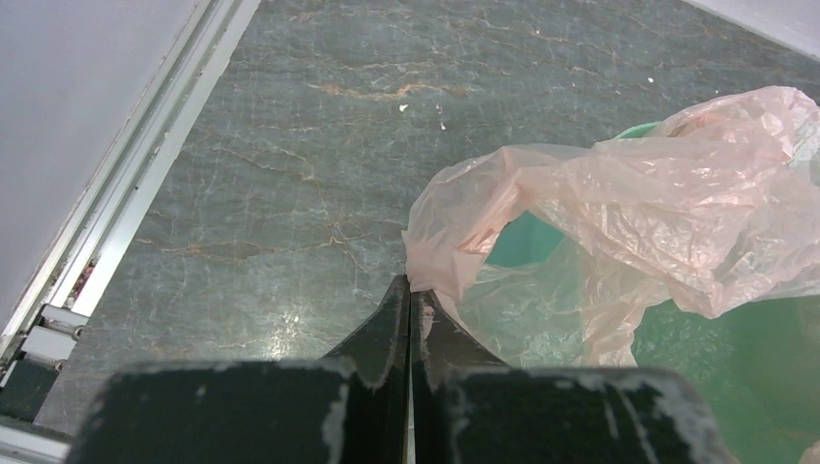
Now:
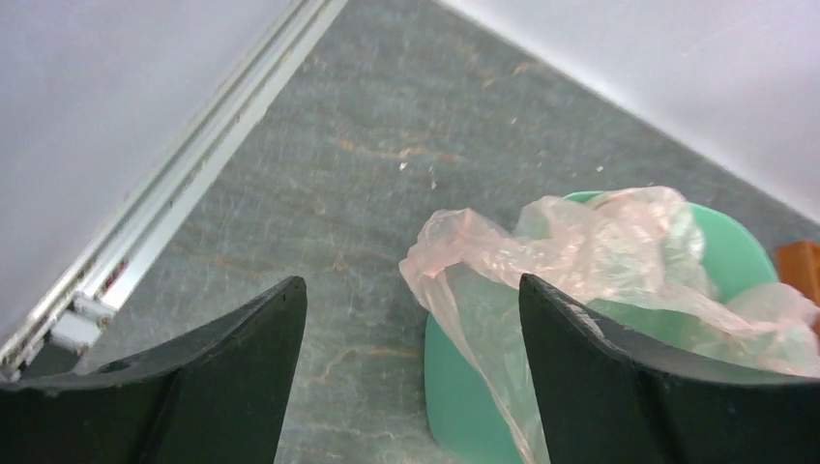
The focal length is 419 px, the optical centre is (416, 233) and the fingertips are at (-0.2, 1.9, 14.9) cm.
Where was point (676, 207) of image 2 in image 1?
[800, 116]
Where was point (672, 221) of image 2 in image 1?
[796, 141]
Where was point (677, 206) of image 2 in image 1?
[801, 114]
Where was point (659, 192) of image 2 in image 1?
[774, 96]
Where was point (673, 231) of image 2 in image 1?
[797, 156]
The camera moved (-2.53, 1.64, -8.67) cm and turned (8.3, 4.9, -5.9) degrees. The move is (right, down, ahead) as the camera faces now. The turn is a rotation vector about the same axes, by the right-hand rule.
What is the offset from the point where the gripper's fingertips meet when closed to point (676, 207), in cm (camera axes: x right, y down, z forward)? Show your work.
In image 1: (800, 116)
Lens distortion: small
Corrected for the turn = (800, 116) rotated by (-8.3, -4.9, 5.9) degrees = (737, 219)
Shift in x = 737 - 676 = 61 px
Pixels from centre = 737 - 416 = 321 px
Depth = (focal length × move right - pixels from centre × move ahead) / shift = (419 × (-2.53) - 321 × (-8.67)) / 61 = (-1060.07 - (-2783.07)) / 61 = 1723 / 61 = 28.2 cm
Right of the camera = (x - centre x) × depth / focal length = (676 - 416) × 28.2 / 419 = 17.5 cm
Down from the camera = (y - centre y) × depth / focal length = (207 - 233) × 28.2 / 419 = -1.7 cm
From the fingertips = (right, down, depth) - fingertips = (17.5, -1.7, 28.2) - (-0.2, 1.9, 14.9) = (17.7, -3.6, 13.3) cm
Between the fingers? no
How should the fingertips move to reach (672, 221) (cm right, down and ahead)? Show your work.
In image 1: (796, 141)
Lens distortion: small
Corrected for the turn = (796, 141) rotated by (-8.3, -4.9, 5.9) degrees = (734, 241)
Shift in x = 734 - 672 = 62 px
Pixels from centre = 734 - 416 = 318 px
Depth = (focal length × move right - pixels from centre × move ahead) / shift = (419 × (-2.53) - 318 × (-8.67)) / 62 = (-1060.07 - (-2757.06)) / 62 = 1696.99 / 62 = 27.4 cm
Right of the camera ≈ 16.9 cm
Down from the camera ≈ -0.7 cm
From the fingertips = (right, down, depth) - fingertips = (16.9, -0.7, 27.4) - (-0.2, 1.9, 14.9) = (17.1, -2.6, 12.5) cm
Between the fingers? no
